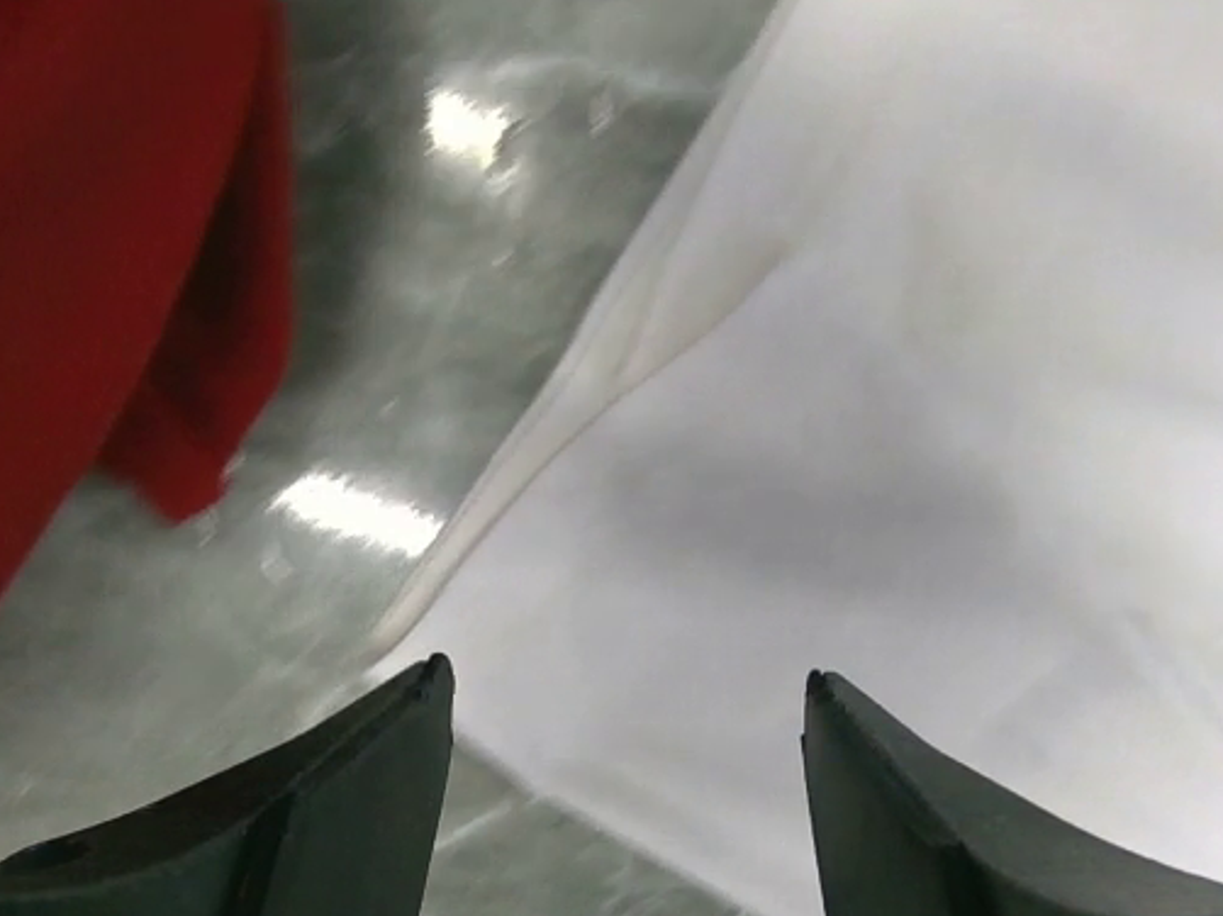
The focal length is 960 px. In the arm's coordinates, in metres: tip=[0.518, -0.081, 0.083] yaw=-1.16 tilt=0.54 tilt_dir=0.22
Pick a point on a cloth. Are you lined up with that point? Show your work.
Cloth: at (1000, 391)
Going straight down, the gripper lands at: (605, 547)
Gap right in the image ≈ 0.085 m
Gap up in the image ≈ 0.035 m
Image right, in the arm's axes = (cos(yaw), sin(yaw)) = (cos(-1.16), sin(-1.16)) = (0.399, -0.917)
Image up, in the arm's axes = (-sin(yaw), cos(yaw)) = (0.917, 0.399)
Move = gap right · image right + gap up · image up = 0.085 · (0.399, -0.917) + 0.035 · (0.917, 0.399) = (0.066, -0.064) m
Target = tip + move = (0.518, -0.081) + (0.066, -0.064) = (0.584, -0.145) m
Length of the move = √(0.066² + (-0.064)²) = 0.092 m
Lined up (within 0.02 m)? 0.092 ≥ 0.02, so no
